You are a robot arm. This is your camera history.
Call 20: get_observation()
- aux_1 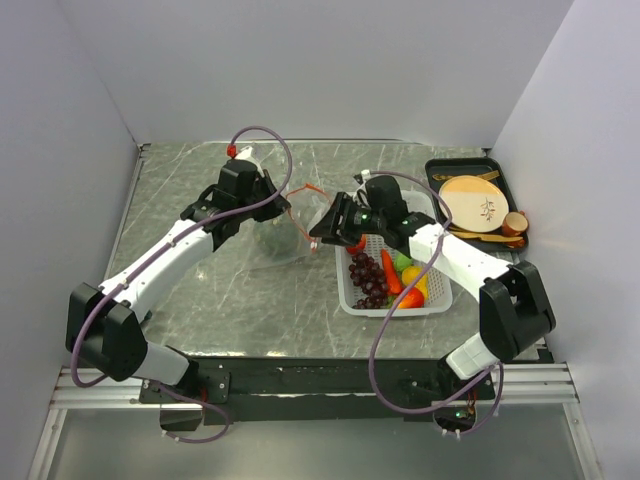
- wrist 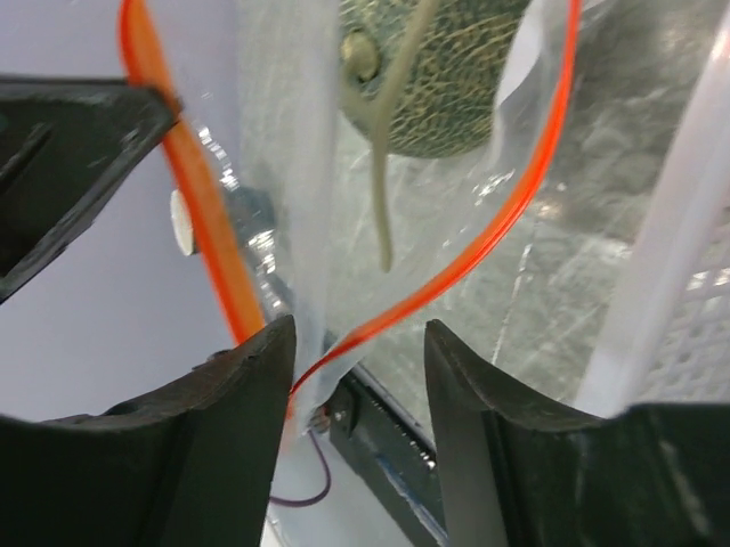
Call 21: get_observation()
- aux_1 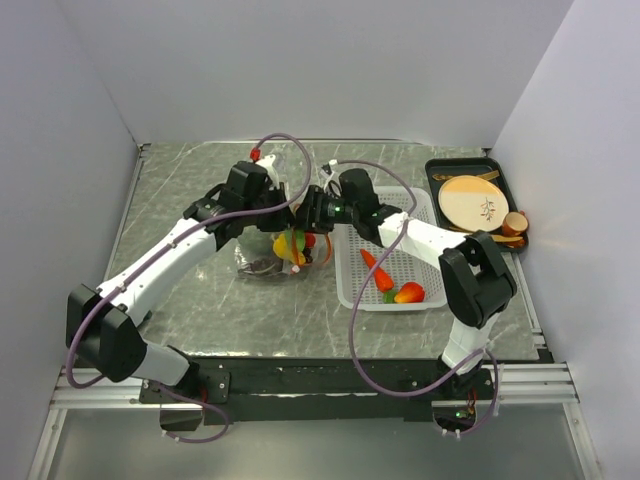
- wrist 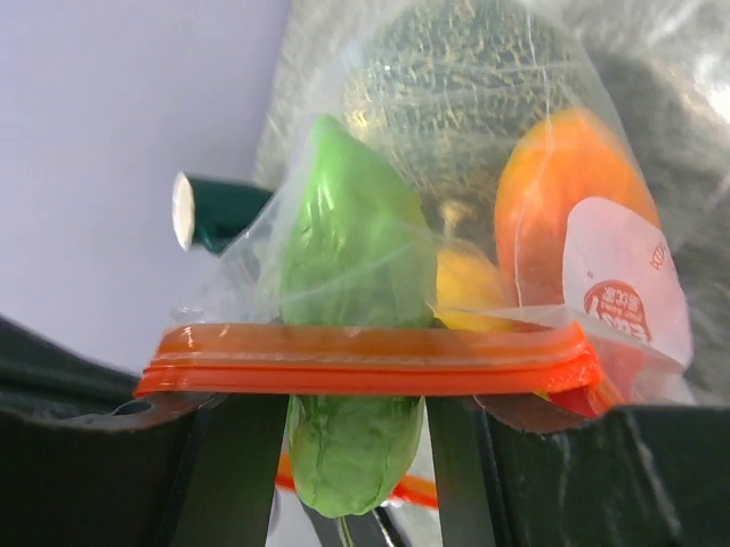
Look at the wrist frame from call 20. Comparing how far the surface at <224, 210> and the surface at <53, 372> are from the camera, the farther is the surface at <53, 372>.
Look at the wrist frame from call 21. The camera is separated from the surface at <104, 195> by twenty-three inches.
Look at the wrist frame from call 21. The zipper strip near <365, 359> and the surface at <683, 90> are eight inches apart.
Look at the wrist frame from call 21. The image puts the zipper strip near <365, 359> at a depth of three inches.
